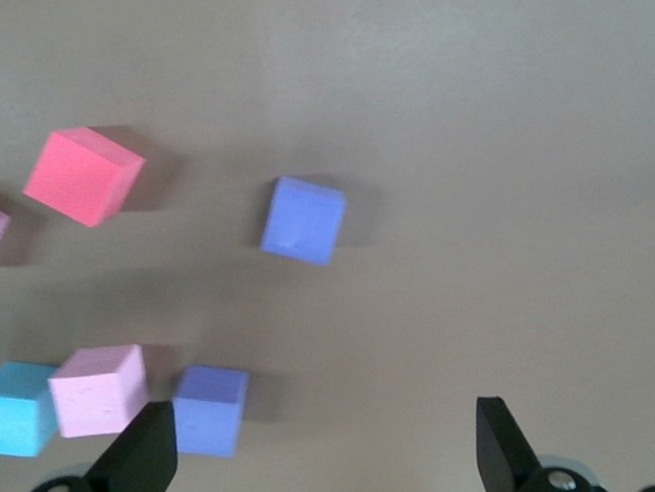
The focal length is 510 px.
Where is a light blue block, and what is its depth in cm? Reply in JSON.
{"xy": [9, 412], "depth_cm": 46.6}
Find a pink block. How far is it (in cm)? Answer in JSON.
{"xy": [83, 177], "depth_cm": 41.9}
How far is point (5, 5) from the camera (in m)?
0.439
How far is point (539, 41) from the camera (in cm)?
48.2
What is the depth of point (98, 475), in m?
0.113
